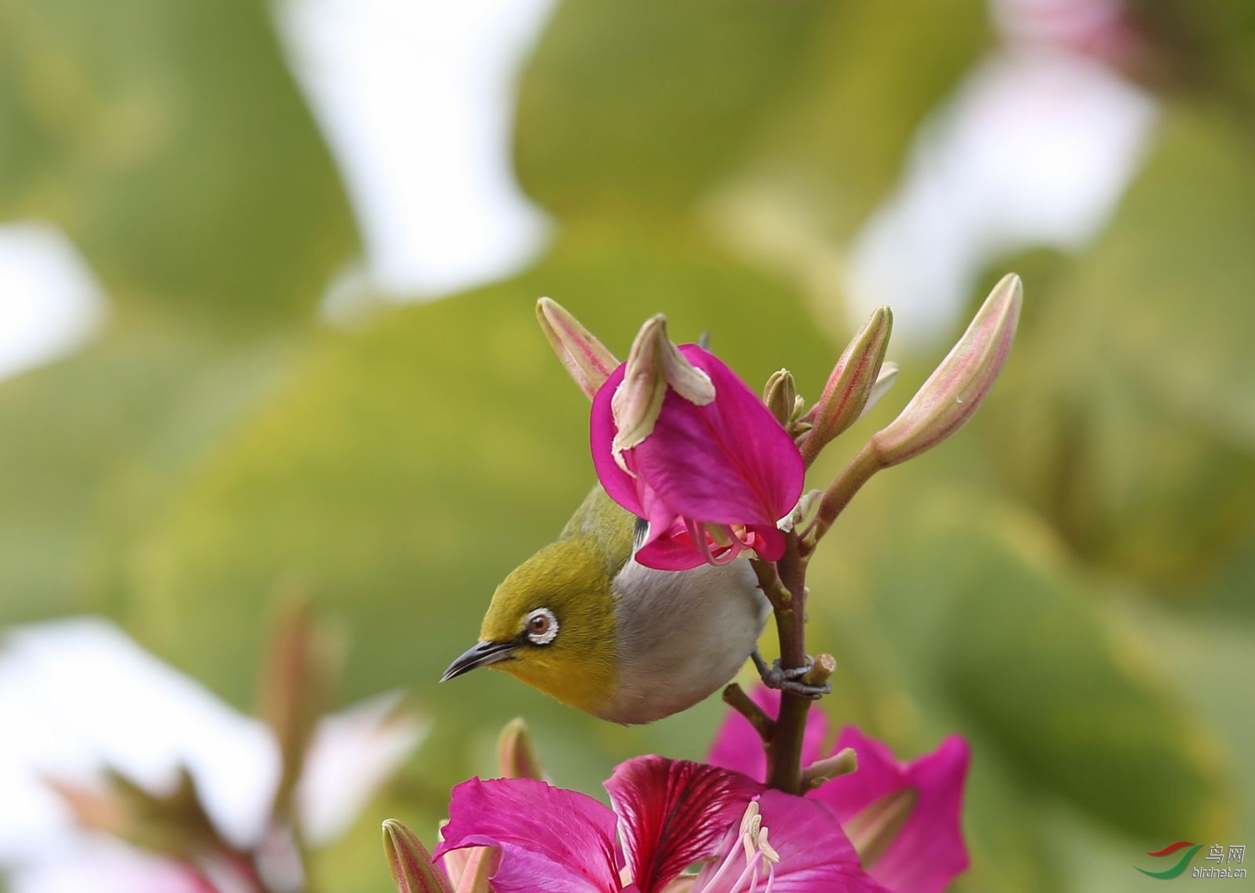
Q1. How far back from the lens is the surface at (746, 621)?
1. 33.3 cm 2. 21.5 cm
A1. 1. 33.3 cm

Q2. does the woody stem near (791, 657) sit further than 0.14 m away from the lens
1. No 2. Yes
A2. 2. Yes

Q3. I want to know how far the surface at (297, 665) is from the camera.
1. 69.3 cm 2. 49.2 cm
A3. 2. 49.2 cm

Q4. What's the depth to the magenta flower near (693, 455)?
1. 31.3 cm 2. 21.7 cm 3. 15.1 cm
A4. 1. 31.3 cm

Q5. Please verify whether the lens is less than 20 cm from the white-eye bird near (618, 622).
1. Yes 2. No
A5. 2. No

